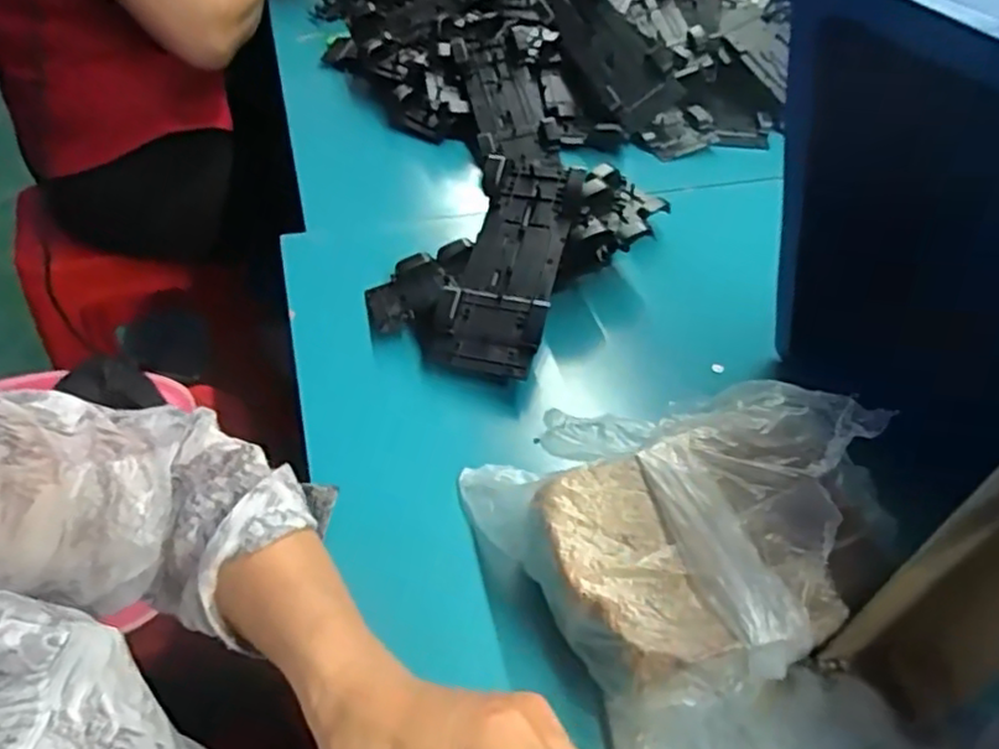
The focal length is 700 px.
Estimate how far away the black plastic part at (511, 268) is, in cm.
53.6
